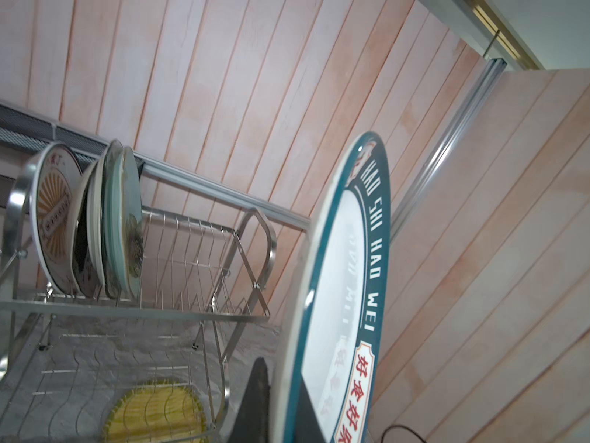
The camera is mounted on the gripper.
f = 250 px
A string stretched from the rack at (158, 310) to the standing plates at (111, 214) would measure 11.0 cm.
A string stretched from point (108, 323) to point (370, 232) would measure 67.3 cm.
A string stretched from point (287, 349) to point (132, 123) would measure 62.8 cm.
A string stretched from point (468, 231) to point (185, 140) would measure 74.8 cm.
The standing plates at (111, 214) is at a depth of 24.7 cm.
